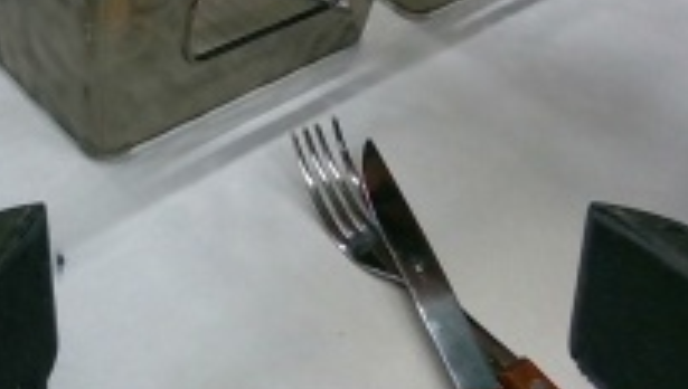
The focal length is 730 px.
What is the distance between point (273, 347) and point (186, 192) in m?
0.067

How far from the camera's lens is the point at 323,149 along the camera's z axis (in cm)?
28.5

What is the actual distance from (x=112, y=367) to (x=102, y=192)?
68 mm

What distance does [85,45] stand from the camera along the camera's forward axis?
21.8 centimetres

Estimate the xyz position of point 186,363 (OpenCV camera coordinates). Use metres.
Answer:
(-0.046, 0.049, 0.206)

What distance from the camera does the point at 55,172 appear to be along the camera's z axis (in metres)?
0.242

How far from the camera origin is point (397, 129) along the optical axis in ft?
1.002

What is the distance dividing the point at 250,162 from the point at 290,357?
0.082 meters

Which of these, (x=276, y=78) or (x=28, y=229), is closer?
(x=28, y=229)

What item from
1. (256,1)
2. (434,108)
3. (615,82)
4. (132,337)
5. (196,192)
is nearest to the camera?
(132,337)

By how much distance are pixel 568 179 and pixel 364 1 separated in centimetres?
11.3

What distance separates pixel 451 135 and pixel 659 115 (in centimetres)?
11.5

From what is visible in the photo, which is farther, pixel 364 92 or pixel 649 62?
pixel 649 62

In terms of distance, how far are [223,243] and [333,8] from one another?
0.382ft

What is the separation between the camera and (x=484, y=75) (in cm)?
34.9

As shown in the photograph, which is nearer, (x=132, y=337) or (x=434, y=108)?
(x=132, y=337)

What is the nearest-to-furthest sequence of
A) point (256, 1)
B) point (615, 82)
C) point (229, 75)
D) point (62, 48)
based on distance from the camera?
1. point (62, 48)
2. point (229, 75)
3. point (256, 1)
4. point (615, 82)

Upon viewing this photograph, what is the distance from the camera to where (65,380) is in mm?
193

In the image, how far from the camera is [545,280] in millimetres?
266

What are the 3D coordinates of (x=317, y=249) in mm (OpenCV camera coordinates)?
(-10, 19, 249)

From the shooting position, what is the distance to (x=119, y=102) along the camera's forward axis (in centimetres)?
23.5

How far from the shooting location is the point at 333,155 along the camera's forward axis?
0.931 ft

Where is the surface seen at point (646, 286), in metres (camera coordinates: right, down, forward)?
(0.034, 0.011, 0.088)
